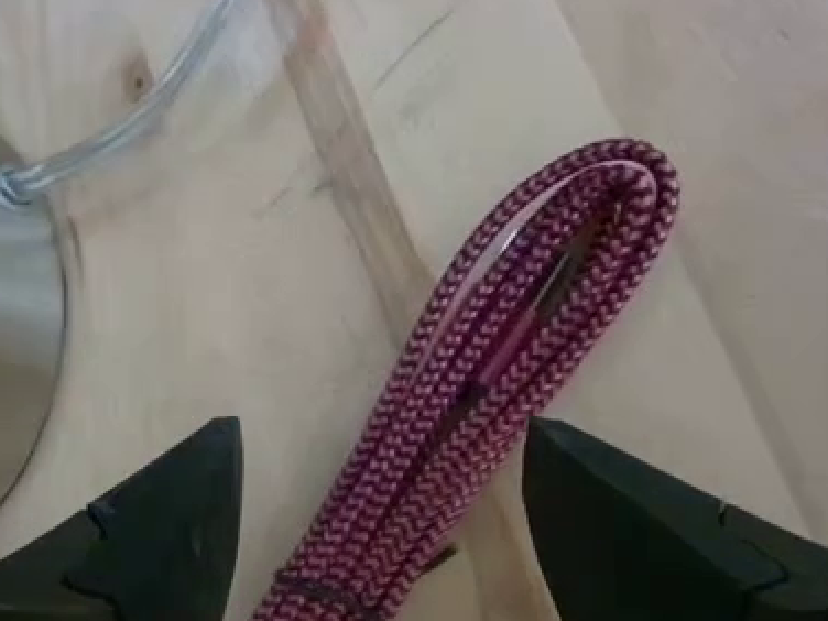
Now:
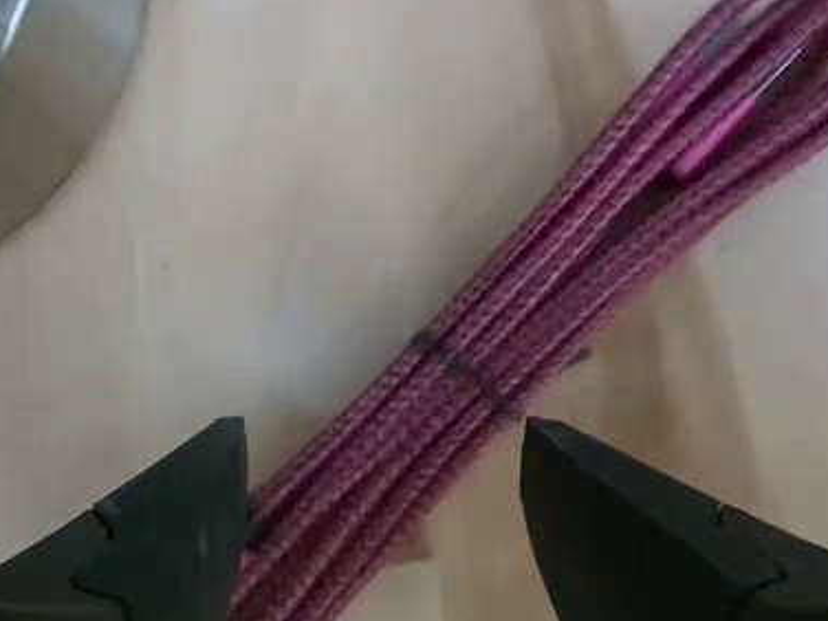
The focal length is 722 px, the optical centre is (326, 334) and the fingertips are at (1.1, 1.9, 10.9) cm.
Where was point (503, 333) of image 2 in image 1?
[358, 547]
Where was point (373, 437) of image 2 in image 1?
out of view
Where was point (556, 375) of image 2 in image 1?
[415, 579]
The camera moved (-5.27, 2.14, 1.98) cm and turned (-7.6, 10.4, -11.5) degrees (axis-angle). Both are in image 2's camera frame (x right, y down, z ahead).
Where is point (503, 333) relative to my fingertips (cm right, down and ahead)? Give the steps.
Match in image 1: (358, 547)
Lens distortion: small
Corrected for the turn = (358, 547) rotated by (7.6, -10.4, 11.5) degrees = (195, 438)
Parallax in x = 195 - 503 = -308 px
Pixels from centre = 195 - 326 = -131 px
Depth = (focal length · move right - pixels from centre · move ahead) / parallax = (722 · (-5.27) - (-131) · 1.98) / (-308) = (-3804.94 - (-259.38)) / (-308) = -3545.56 / (-308) = 11.5 cm
Right of the camera = (x - centre x) · depth / focal length = (503 - 326) · 11.5 / 722 = 2.8 cm
Down from the camera = (y - centre y) · depth / focal length = (333 - 334) · 11.5 / 722 = 0.0 cm
Offset = (right, down, depth) - fingertips = (2.8, 0.0, 11.5) - (1.1, 1.9, 10.9) = (1.7, -1.9, 0.6) cm
Between the fingers? maybe
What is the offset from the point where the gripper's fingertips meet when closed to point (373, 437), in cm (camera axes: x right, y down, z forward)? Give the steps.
Match in image 1: out of view, so can't triangulate
Estimated depth ≈ 11.2 cm
Right of the camera = (x - centre x) · depth / focal length = (373 - 326) · 11.2 / 722 = 0.7 cm
Down from the camera = (y - centre y) · depth / focal length = (437 - 334) · 11.2 / 722 = 1.6 cm
Offset = (right, down, depth) - fingertips = (0.7, 1.6, 11.2) - (1.1, 1.9, 10.9) = (-0.4, -0.3, 0.3) cm
Between the fingers? yes
